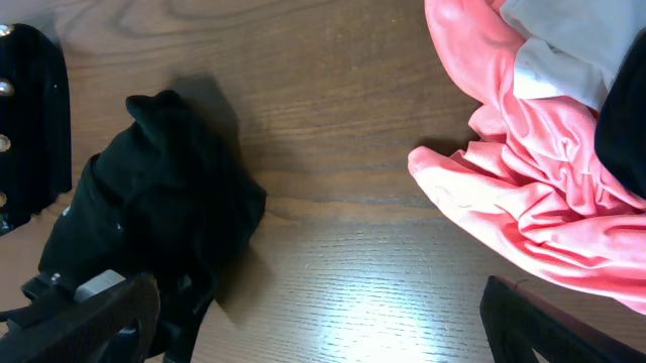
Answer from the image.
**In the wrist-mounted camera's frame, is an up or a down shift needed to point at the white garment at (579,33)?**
up

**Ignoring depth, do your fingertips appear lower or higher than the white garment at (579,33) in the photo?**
lower

